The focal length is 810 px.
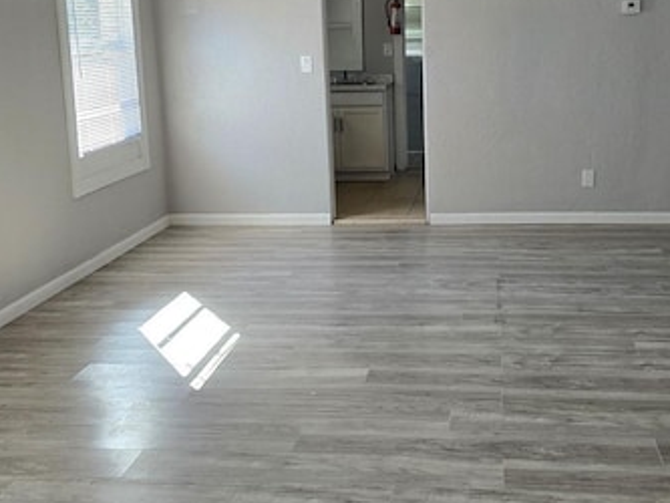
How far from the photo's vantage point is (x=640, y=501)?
2.61 meters

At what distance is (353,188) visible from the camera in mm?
8121

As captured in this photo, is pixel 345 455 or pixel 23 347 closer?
pixel 345 455

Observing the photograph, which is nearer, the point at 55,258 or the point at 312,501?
the point at 312,501

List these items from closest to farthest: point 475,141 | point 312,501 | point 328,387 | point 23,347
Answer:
1. point 312,501
2. point 328,387
3. point 23,347
4. point 475,141

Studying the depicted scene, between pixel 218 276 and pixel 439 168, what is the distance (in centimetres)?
199

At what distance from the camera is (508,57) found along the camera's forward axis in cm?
597

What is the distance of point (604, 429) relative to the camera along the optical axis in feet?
10.1

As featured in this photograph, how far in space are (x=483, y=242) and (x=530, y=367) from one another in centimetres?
225

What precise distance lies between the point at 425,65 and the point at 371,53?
8.56 ft

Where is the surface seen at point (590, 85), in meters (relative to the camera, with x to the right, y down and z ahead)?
(1.92, -1.25, 5.91)

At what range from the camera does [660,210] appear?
6.05 meters

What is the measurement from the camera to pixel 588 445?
2.98 metres

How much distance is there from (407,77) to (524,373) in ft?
19.1

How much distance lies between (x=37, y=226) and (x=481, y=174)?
3195mm

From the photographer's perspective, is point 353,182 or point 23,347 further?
point 353,182

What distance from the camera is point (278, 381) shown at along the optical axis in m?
3.72

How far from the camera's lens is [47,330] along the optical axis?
450cm

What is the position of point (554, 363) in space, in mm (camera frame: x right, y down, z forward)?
(1012, 512, 3707)

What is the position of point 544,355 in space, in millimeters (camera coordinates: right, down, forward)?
(990, 488, 3804)

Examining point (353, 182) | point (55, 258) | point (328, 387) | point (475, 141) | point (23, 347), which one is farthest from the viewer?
point (353, 182)

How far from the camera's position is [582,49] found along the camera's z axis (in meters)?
5.85

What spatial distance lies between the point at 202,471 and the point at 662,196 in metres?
4.41
